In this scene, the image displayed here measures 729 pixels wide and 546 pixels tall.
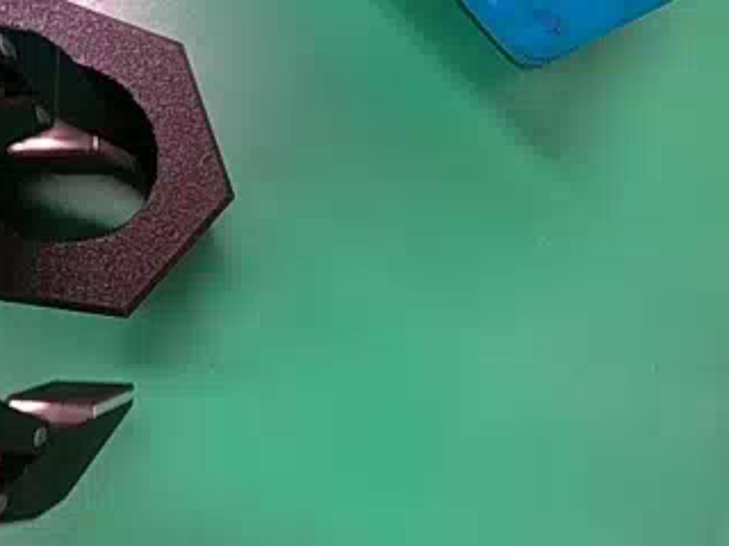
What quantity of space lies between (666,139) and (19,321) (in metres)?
0.39

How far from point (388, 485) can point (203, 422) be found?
0.10 meters

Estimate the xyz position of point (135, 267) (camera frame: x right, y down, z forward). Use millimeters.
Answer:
(-67, -2, 142)

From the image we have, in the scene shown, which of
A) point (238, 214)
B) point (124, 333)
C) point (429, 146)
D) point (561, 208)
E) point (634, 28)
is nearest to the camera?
point (124, 333)

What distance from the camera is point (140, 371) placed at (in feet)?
0.66

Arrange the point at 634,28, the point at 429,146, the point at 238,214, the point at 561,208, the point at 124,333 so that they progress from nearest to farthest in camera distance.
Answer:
the point at 124,333 → the point at 238,214 → the point at 429,146 → the point at 561,208 → the point at 634,28

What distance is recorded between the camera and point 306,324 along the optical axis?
234mm

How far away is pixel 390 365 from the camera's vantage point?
25.2 cm

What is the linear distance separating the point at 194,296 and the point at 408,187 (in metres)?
0.12

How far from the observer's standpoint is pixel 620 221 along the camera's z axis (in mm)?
322

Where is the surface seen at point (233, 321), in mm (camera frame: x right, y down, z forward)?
(-59, 22, 219)

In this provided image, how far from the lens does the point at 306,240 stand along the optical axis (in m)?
0.23

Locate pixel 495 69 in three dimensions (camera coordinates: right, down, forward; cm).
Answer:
(7.4, -11.5, 28.1)

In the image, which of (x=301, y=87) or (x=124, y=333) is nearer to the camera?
(x=124, y=333)

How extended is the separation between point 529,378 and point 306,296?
14.5 cm

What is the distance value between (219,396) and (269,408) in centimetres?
2.4

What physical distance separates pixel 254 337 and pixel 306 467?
68 mm

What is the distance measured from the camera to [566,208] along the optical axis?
30.3 centimetres

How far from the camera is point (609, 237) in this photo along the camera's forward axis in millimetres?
317

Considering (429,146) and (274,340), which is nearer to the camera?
(274,340)

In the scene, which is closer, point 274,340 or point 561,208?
point 274,340

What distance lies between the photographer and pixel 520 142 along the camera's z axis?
0.946 ft

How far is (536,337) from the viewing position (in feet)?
0.96
